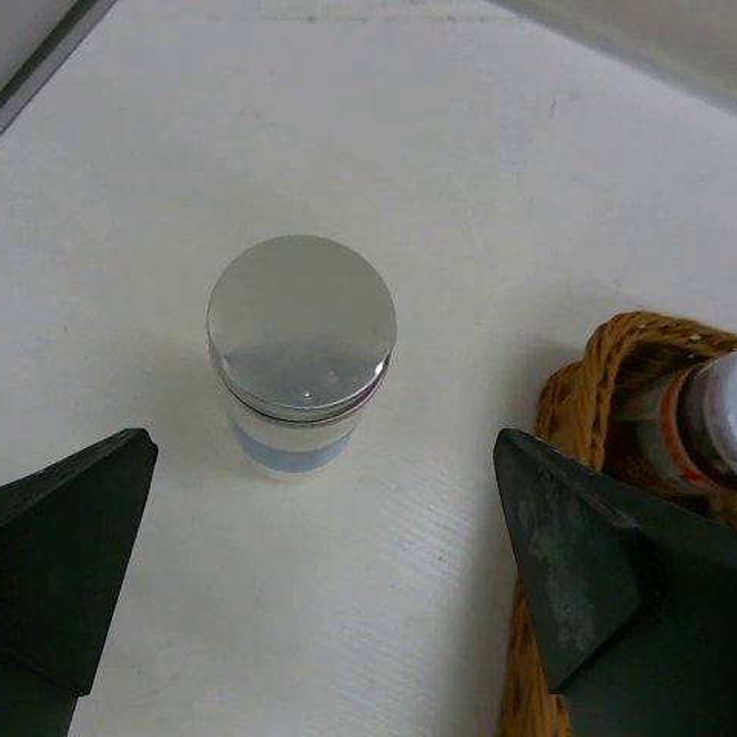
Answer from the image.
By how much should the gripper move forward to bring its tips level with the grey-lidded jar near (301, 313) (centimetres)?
4.6 centimetres.

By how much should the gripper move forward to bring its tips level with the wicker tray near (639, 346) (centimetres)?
11.7 centimetres.

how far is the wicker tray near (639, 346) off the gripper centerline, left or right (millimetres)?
Right by 153 millimetres.

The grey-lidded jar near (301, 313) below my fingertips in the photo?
No.

